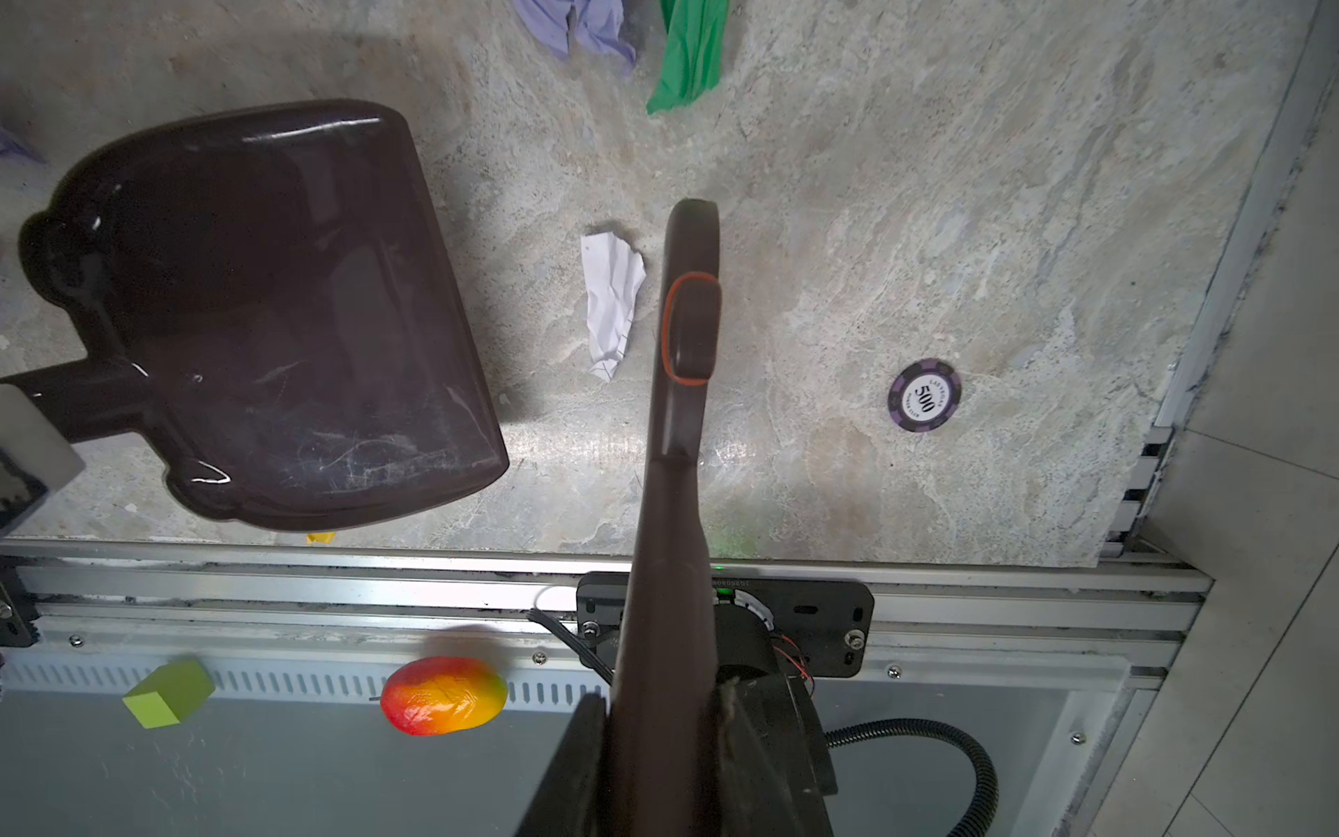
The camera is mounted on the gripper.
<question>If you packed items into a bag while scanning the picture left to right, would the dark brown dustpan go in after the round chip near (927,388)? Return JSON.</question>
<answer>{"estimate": "no"}</answer>
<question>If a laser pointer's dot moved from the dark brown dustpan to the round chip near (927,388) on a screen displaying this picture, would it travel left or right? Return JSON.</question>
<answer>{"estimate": "right"}</answer>
